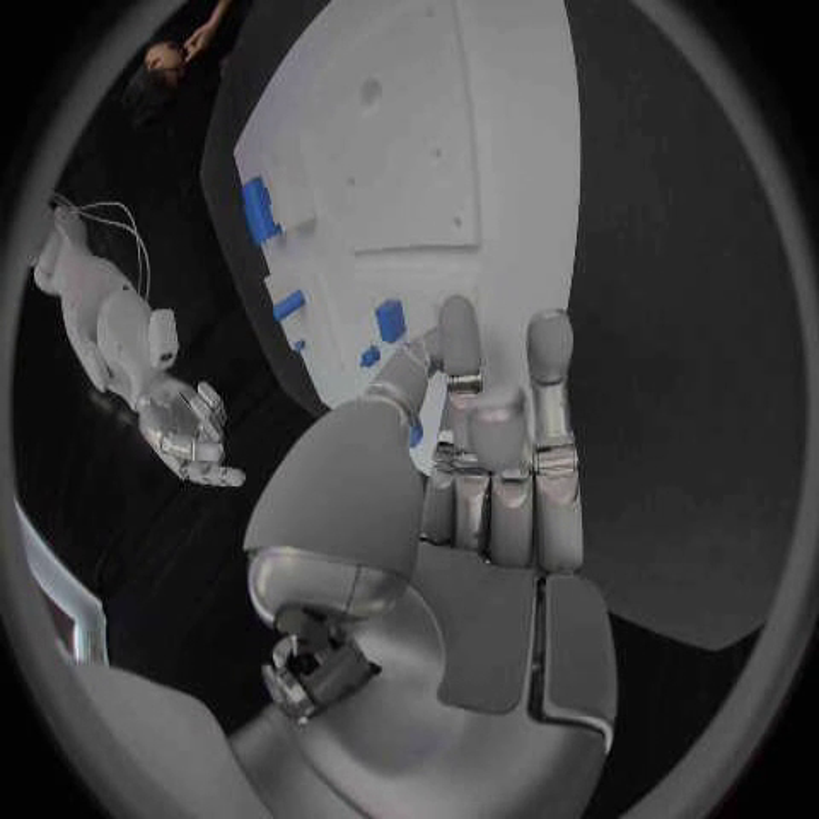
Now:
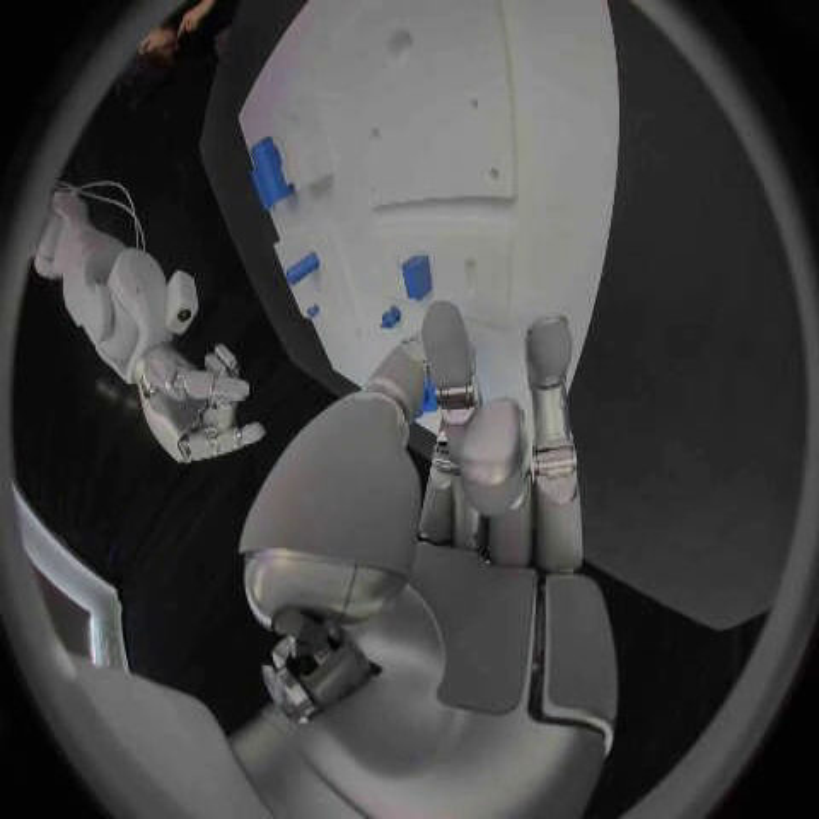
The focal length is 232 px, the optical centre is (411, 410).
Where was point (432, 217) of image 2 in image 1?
[404, 263]
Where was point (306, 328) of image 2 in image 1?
[294, 360]
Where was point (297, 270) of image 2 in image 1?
[285, 305]
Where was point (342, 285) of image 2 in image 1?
[325, 323]
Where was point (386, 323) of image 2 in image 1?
[366, 362]
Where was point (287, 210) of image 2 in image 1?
[276, 247]
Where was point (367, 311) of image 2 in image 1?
[349, 349]
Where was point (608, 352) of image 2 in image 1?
[577, 389]
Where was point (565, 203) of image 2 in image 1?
[527, 247]
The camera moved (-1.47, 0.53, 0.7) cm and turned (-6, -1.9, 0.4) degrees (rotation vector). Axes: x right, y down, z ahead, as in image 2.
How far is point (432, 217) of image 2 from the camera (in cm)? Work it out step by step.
In image 1: (404, 263)
Lens distortion: too large to triangulate
Estimated depth: about 13.3 cm
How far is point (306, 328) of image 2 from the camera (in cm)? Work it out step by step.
In image 1: (294, 360)
Lens distortion: too large to triangulate
Estimated depth: about 42.1 cm
